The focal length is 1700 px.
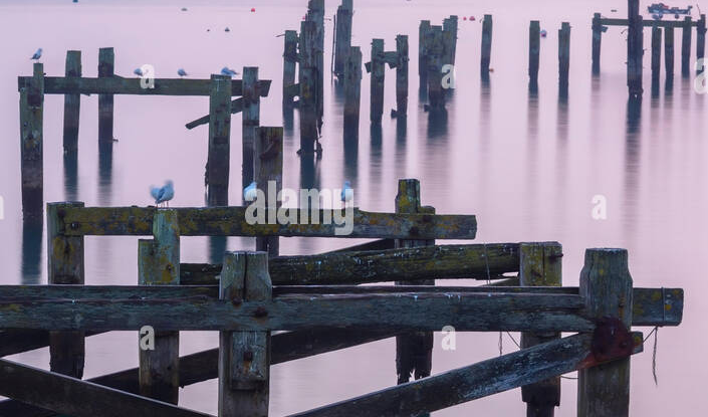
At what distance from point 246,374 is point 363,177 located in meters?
18.2

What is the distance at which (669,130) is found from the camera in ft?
115

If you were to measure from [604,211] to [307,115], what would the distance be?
5592 millimetres

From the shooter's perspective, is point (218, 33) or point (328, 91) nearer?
point (328, 91)

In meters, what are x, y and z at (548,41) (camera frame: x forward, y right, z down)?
(74.54, 8.47, -7.24)

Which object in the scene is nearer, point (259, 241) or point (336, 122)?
point (259, 241)

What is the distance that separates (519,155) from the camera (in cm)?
3043

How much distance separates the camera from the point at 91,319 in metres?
8.05

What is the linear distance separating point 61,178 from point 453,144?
30.7ft

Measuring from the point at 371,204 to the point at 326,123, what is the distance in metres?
12.2

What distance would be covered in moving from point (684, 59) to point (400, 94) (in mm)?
17574

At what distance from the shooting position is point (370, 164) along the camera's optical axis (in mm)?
28069

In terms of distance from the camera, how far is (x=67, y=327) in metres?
8.07

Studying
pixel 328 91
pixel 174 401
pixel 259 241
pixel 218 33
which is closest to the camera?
pixel 174 401

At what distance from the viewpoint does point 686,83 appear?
159 ft

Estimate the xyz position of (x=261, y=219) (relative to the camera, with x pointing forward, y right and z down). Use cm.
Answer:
(1114, -61, 7)

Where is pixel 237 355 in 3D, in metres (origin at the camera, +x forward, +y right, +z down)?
(8.13, -0.56, 0.70)

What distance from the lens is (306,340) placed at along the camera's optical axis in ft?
34.0

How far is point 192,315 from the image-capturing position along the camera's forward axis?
26.5ft

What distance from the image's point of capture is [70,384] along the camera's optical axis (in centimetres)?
835

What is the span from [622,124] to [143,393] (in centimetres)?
2779

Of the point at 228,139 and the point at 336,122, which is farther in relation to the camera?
the point at 336,122

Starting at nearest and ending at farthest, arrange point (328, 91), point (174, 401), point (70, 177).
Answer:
point (174, 401) → point (70, 177) → point (328, 91)
